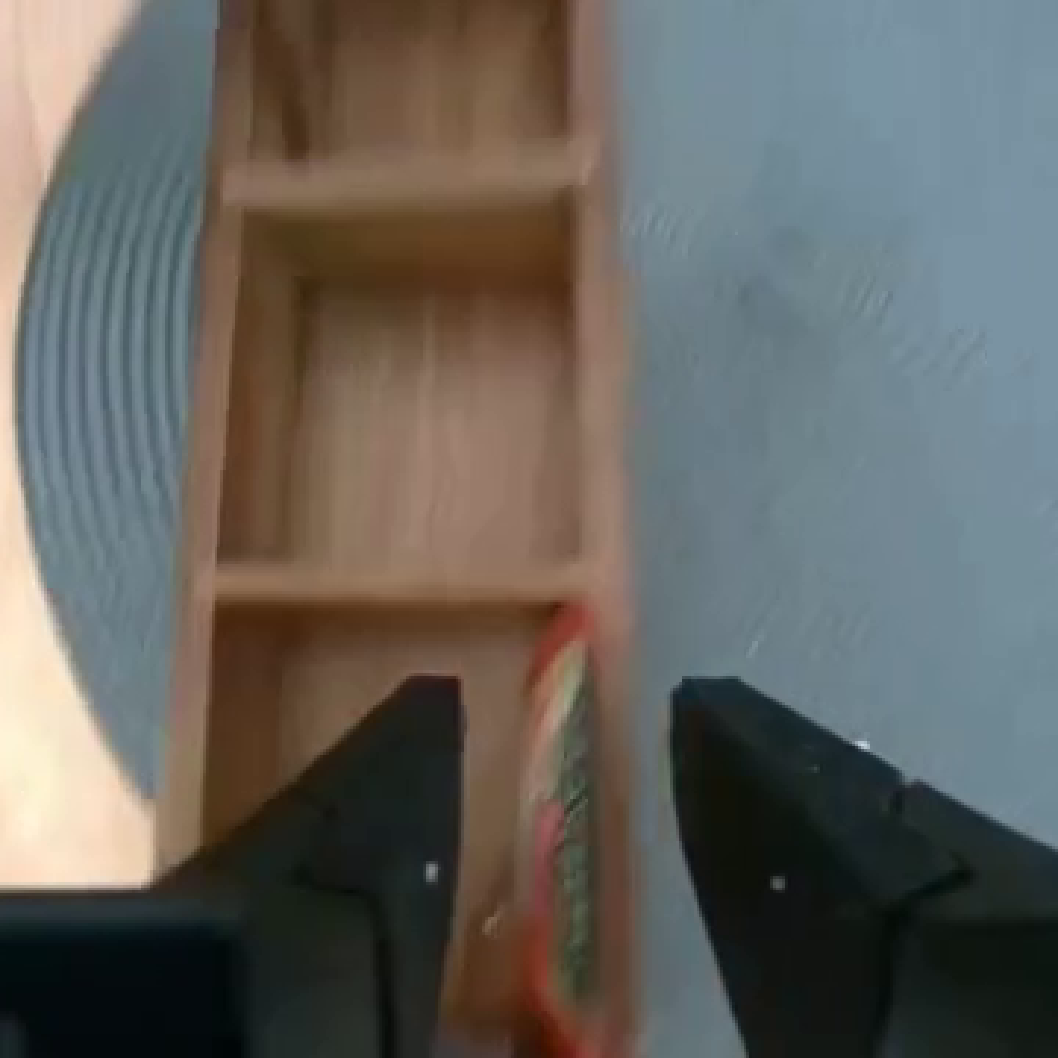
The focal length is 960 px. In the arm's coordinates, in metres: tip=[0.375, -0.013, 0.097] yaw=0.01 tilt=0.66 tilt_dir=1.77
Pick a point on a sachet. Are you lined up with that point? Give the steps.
Sachet: at (556, 792)
Going straight down, the gripper lands at: (583, 732)
Offset right in the picture: about -0.004 m
Offset up in the picture: about -0.009 m
Picture right, in the arm's axes = (cos(yaw), sin(yaw)) = (cos(0.01), sin(0.01)) = (1.000, 0.010)
Picture up, in the arm's axes = (-sin(yaw), cos(yaw)) = (-0.010, 1.000)
Move = offset right * picture right + offset up * picture up = -0.004 * (1.000, 0.010) + (-0.009) * (-0.010, 1.000) = (-0.004, -0.009) m
New position = tip + move = (0.375, -0.013) + (-0.004, -0.009) = (0.371, -0.022) m
Length of the move = sqrt((-0.004)^2 + (-0.009)^2) = 0.010 m
Lined up (within 0.02 m)? 0.010 < 0.02, so yes
